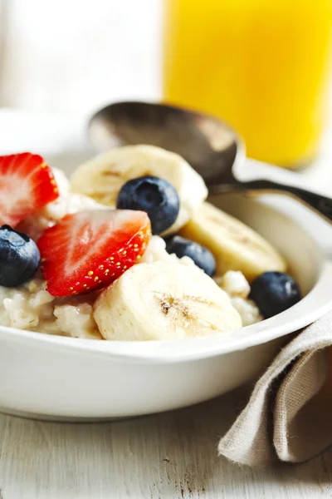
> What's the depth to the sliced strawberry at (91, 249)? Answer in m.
0.263 m
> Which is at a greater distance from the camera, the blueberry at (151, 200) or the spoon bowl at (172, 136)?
The spoon bowl
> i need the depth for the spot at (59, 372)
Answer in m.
0.239 m
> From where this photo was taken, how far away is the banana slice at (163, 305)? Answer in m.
0.260 m
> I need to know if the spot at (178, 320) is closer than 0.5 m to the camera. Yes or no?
Yes
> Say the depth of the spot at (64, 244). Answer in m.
0.267 m
